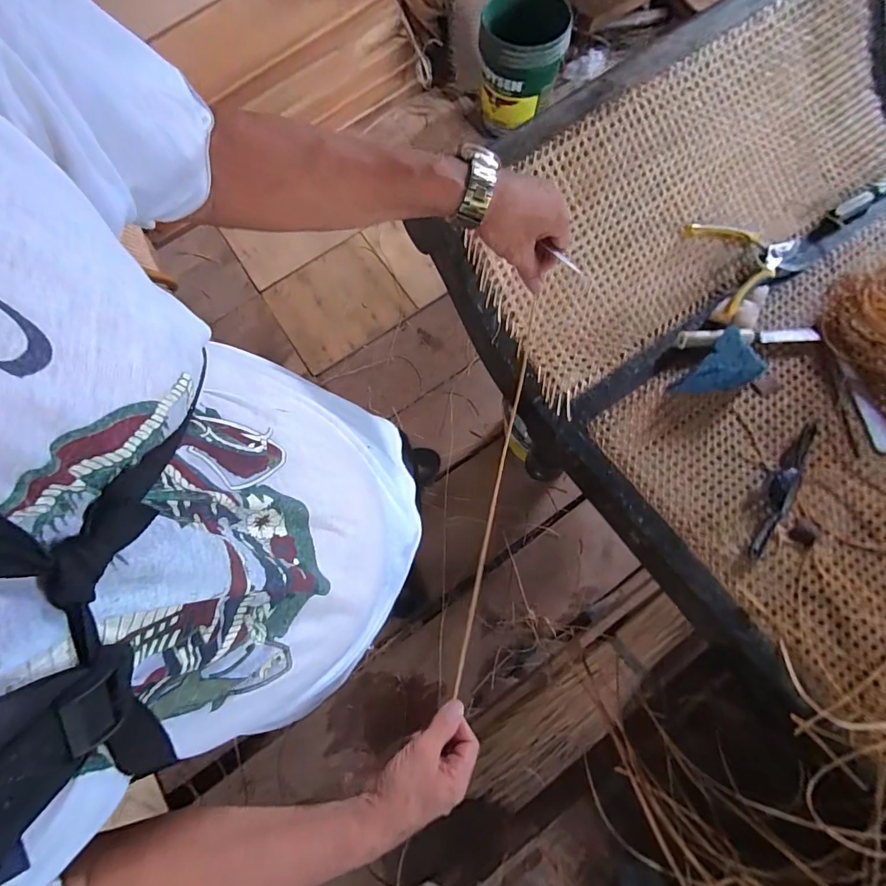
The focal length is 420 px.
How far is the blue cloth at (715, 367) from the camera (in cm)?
56.6
